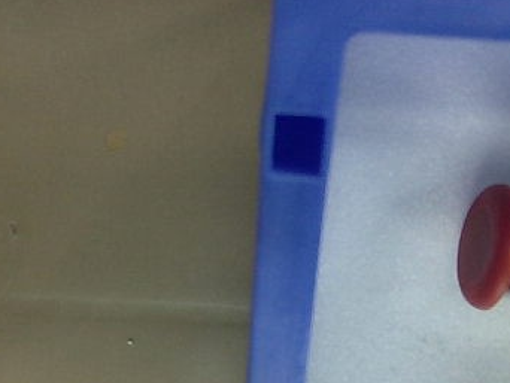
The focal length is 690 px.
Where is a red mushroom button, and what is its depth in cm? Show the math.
Pixel: (491, 246)
Opposite edges: (484, 308), (504, 185)
Size in pixels = √((504 - 484)² + (308 - 185)²) = 125 px
True size ≈ 3.7 cm
Distance = focal length · true size / size in pixels = 690 · 3.7 / 125 = 20.4 cm
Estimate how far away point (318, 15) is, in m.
0.105
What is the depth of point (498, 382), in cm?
26.5
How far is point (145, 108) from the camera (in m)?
0.254
